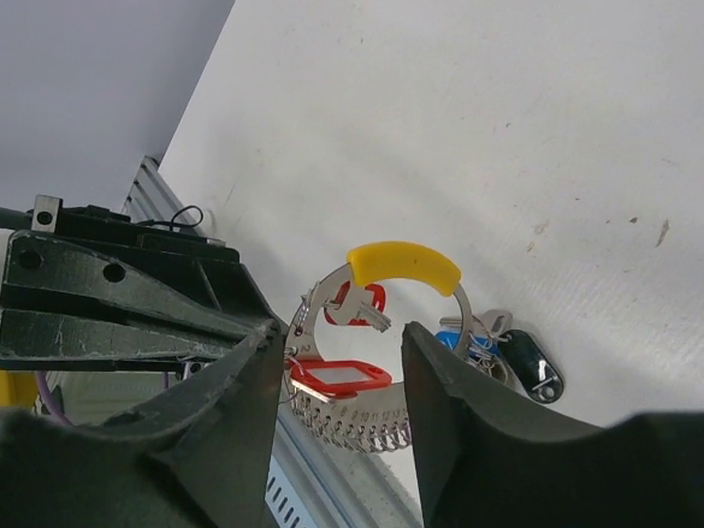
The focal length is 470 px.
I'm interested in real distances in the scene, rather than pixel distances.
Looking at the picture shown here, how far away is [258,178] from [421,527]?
377 mm

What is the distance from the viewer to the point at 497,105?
34.3cm

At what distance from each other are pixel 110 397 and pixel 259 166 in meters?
0.50

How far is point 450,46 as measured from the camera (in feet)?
1.25

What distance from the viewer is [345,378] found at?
0.18 meters

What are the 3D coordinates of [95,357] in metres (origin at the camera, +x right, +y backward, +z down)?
(-0.108, -0.194, 0.040)

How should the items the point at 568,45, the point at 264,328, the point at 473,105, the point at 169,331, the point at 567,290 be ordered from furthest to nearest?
the point at 473,105, the point at 568,45, the point at 567,290, the point at 169,331, the point at 264,328

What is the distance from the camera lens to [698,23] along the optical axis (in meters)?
0.27

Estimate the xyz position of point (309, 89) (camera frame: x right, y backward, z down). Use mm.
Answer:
(-44, -492, -182)

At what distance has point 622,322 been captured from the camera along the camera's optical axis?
0.26 metres

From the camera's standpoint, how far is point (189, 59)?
2.292ft

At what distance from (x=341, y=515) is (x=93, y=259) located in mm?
285

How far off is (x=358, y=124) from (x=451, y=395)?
38.1 centimetres

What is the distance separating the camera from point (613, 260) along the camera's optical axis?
0.27 meters

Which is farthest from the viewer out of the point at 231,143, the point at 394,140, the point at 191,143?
the point at 191,143

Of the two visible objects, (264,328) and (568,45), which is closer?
(264,328)

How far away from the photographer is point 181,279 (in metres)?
0.23

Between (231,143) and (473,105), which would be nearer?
(473,105)

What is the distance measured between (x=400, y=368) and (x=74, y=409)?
68.7cm

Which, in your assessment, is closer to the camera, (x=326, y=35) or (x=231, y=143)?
(x=326, y=35)

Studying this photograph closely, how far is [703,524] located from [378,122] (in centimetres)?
41.3

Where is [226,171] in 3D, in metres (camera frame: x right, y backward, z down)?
(-0.153, -0.571, -0.113)

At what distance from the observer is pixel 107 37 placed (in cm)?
62.5
